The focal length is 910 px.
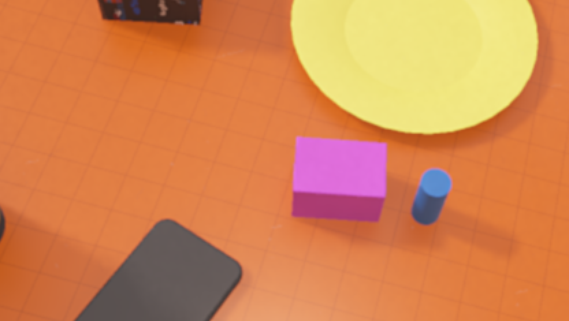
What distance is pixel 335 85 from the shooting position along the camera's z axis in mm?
683

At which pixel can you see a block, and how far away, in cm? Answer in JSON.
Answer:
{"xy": [339, 179], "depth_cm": 61.4}

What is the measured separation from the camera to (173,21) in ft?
2.35

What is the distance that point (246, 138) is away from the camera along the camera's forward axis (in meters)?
0.68

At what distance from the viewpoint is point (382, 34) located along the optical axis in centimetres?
71.6

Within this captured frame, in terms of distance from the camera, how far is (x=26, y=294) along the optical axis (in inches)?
24.40

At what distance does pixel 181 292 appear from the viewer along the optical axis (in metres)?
0.61

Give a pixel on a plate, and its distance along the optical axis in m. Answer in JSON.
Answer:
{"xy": [413, 30], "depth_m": 0.719}

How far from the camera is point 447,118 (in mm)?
672
